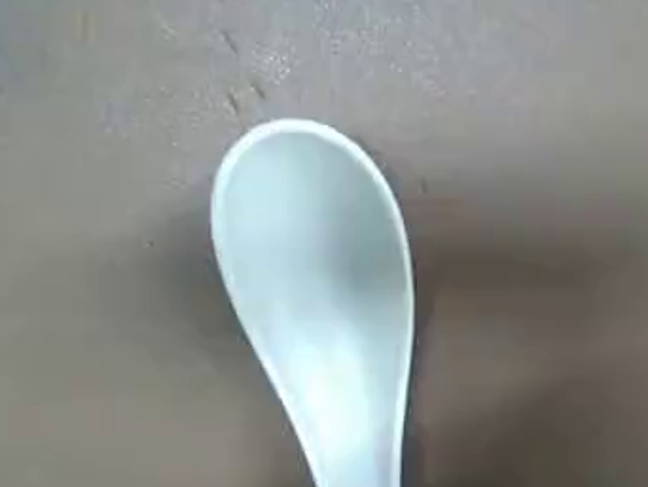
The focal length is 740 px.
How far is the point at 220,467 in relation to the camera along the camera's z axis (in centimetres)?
15.9

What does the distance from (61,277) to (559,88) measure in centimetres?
10.7

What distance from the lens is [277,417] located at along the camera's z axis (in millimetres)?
156

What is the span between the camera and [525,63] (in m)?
0.14

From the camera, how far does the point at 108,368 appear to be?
16.0 cm

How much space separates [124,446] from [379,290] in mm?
66

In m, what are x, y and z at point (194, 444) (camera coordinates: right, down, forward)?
(-0.028, 0.043, 0.159)

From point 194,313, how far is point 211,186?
0.086ft

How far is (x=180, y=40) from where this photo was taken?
0.495ft

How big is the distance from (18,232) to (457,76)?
93 millimetres

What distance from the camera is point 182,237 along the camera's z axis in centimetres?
15.5

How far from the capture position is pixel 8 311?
162 mm

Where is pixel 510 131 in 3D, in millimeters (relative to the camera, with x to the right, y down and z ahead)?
(37, -22, 144)

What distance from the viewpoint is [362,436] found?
147 mm
